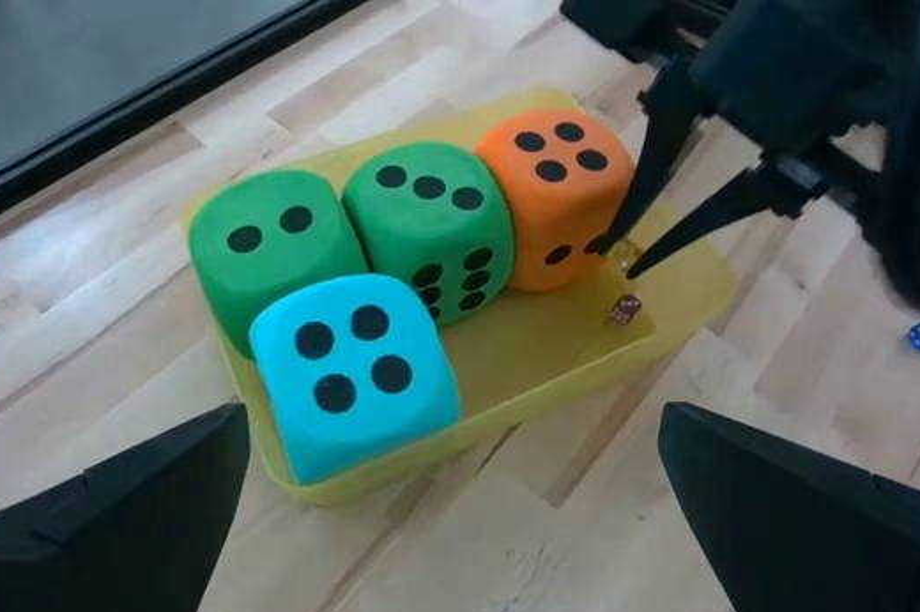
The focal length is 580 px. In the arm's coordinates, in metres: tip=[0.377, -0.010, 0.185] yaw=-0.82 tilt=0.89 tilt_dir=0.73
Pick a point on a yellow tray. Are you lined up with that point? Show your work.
Yellow tray: at (667, 328)
Going straight down, the gripper lands at: (420, 571)
Gap right in the image ≈ 0.155 m
Gap up in the image ≈ 0.138 m
Image right, in the arm's axes = (cos(yaw), sin(yaw)) = (cos(-0.82), sin(-0.82)) = (0.682, -0.731)
Image up, in the arm's axes = (-sin(yaw), cos(yaw)) = (0.731, 0.682)
Move = gap right × image right + gap up × image up = 0.155 × (0.682, -0.731) + 0.138 × (0.731, 0.682) = (0.207, -0.019) m
New position = tip + move = (0.377, -0.010) + (0.207, -0.019) = (0.584, -0.029) m
Distance to move = √(0.207² + (-0.019)²) = 0.208 m
Lined up (within 0.02 m)? 0.208 ≥ 0.02, so no
